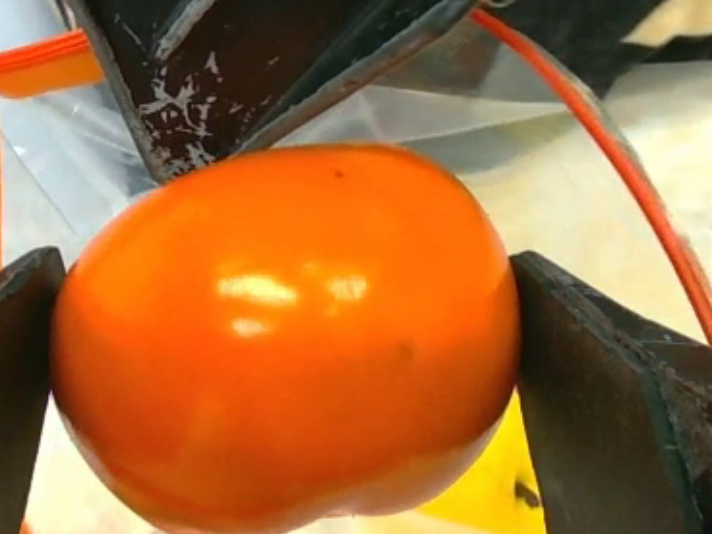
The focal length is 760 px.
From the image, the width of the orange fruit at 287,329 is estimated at seven centimetres.
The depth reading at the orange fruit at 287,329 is ten centimetres.
